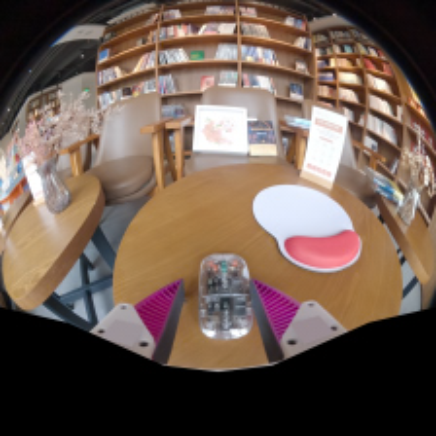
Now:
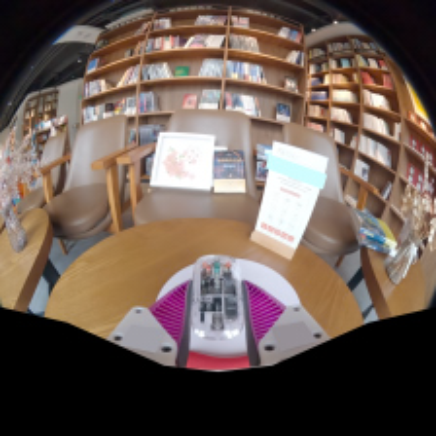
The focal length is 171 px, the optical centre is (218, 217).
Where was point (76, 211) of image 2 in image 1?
[119, 176]
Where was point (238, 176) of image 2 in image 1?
[270, 141]
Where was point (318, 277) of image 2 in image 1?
[351, 202]
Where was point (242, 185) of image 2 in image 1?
[273, 149]
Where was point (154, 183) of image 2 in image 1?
[196, 148]
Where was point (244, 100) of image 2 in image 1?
[260, 80]
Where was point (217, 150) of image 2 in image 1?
[249, 121]
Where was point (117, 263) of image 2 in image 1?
[203, 190]
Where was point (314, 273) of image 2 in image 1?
[348, 199]
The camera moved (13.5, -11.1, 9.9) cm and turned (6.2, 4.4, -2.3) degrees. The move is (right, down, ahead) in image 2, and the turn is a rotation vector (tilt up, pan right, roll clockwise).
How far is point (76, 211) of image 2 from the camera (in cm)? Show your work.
In image 1: (119, 176)
Lens distortion: too large to triangulate
Depth by eye ≈ 57.4 cm
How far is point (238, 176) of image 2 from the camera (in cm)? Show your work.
In image 1: (270, 141)
Lens distortion: too large to triangulate
Depth by eye ≈ 80.6 cm
